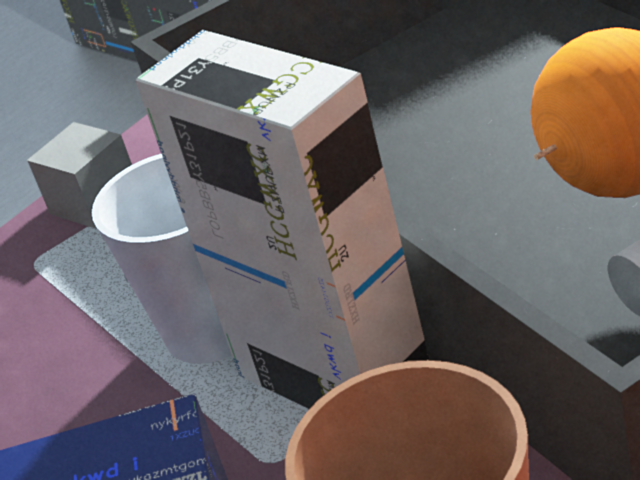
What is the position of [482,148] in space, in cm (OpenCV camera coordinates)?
(8.4, -4.8, 75.3)

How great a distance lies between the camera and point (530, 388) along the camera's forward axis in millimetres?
560

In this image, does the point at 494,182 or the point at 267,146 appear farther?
the point at 494,182

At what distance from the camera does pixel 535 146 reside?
29.28 inches

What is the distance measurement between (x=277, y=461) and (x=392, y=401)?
13.7 centimetres

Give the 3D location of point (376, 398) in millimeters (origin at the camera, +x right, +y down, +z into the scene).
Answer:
(19, 53, 487)

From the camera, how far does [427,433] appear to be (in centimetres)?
49.5

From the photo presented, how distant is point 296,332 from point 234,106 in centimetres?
11.2

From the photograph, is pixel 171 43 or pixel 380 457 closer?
pixel 380 457

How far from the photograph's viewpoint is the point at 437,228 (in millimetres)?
709

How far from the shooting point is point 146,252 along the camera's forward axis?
62.2cm

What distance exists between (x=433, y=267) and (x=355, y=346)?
4.5 cm

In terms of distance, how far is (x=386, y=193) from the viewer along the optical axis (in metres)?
0.562

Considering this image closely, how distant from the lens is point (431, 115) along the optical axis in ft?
2.583

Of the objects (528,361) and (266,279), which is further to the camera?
(266,279)

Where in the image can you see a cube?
[78, 170]

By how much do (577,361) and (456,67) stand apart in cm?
33.7

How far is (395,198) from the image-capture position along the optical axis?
73.5 centimetres
